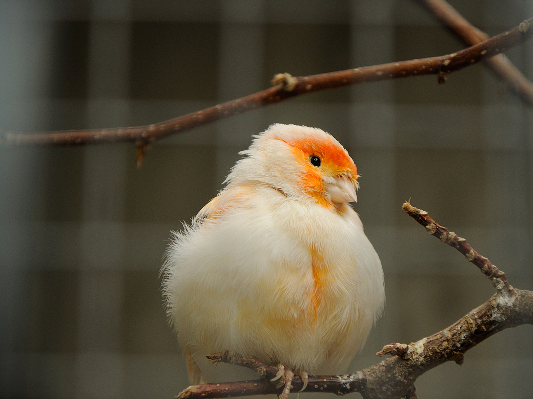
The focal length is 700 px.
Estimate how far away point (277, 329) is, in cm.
21.7
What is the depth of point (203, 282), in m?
0.218
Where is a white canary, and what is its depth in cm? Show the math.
Position in the image: (277, 260)
Edge pixels: (200, 381), (318, 129)
Size in the image = √((318 − 200)² + (381 − 129)²) = 278 px
True size ≈ 8.9 cm
Depth = focal length × true size ÷ size in the image = 700 × 8.9 ÷ 278 = 22.4 cm
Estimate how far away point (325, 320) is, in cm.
22.3
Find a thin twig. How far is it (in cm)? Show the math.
Position in the image: (459, 246)
Edge pixels: (404, 202), (514, 289)
Size in the image = √((514 − 404)² + (289 − 202)²) = 140 px
True size ≈ 3.7 cm
Depth = focal length × true size ÷ size in the image = 700 × 3.7 ÷ 140 = 18.5 cm
